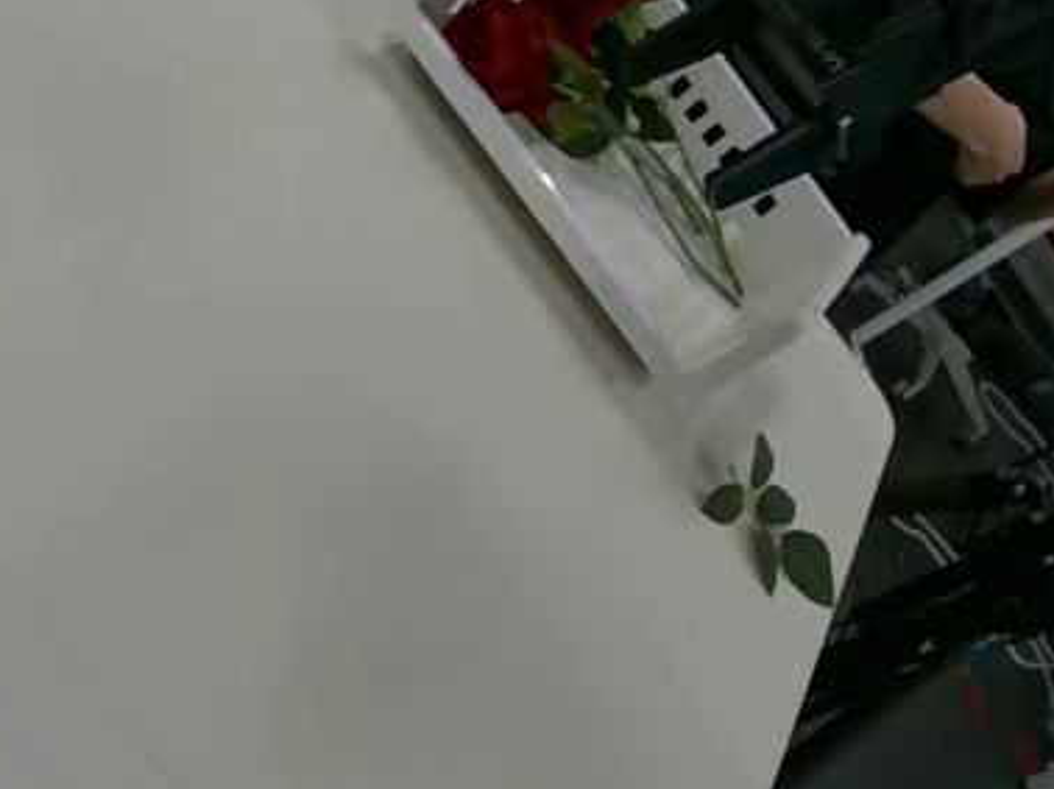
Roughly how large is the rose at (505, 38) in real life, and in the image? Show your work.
Real size ≈ 8.7 cm
Edge pixels: (476, 1), (554, 99)
Apparent size = √((554 - 476)² + (99 - 1)²) = 125 px
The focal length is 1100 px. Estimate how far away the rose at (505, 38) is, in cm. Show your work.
Distance from the camera = focal length · real size / apparent size = 1100 · 8.7 / 125 = 76.6 cm
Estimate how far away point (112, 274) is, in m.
0.506
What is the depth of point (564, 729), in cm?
56.7
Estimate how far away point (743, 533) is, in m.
0.793
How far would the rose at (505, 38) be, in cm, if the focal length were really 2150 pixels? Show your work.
Distance from the camera = focal length · real size / apparent size = 2150 · 8.7 / 125 = 149.6 cm
